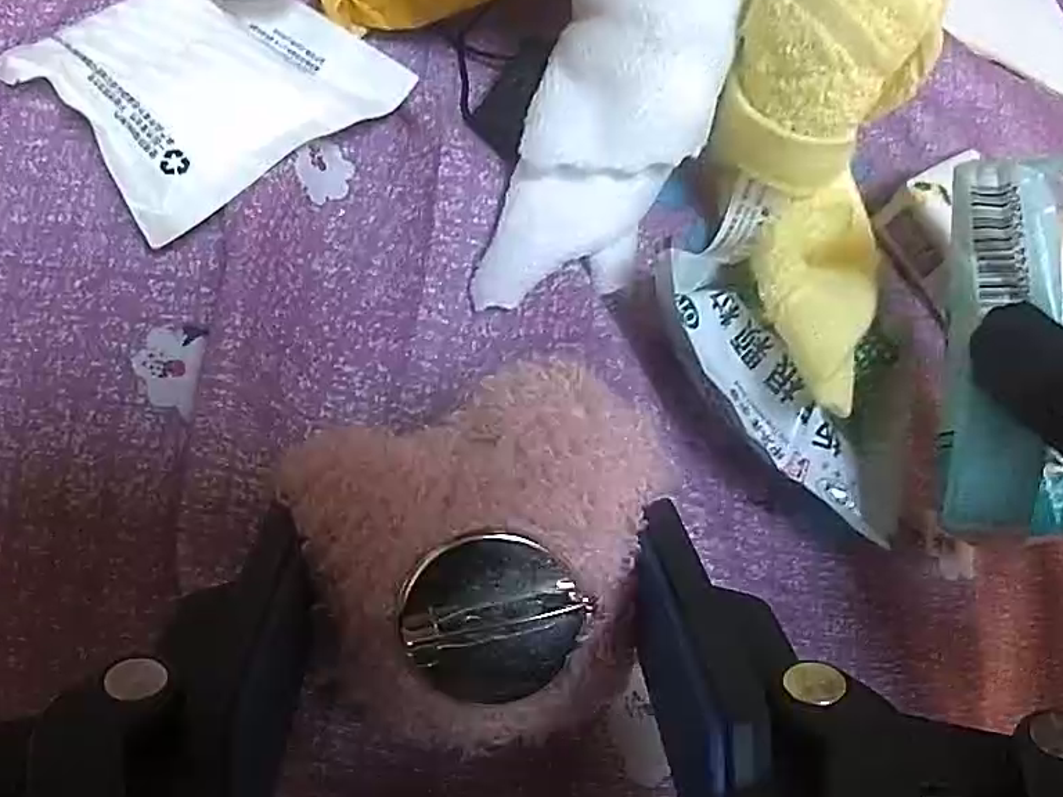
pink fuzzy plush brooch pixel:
column 485, row 449
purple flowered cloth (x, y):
column 42, row 393
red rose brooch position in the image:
not in this picture
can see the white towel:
yes
